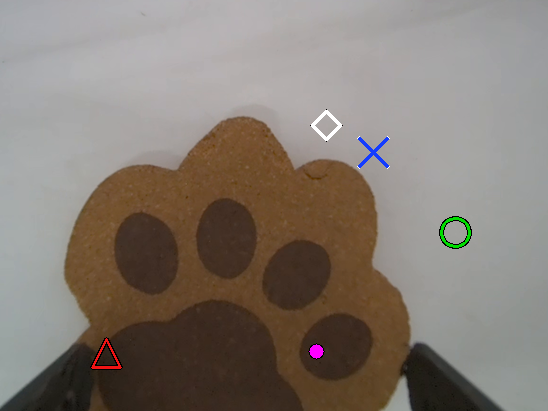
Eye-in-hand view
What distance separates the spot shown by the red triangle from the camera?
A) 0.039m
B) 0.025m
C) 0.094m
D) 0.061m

C

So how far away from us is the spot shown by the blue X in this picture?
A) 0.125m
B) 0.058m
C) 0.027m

A

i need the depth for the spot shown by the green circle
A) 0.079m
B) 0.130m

B

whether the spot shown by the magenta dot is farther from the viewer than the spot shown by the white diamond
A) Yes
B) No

B

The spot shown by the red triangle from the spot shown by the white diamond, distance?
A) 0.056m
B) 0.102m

B

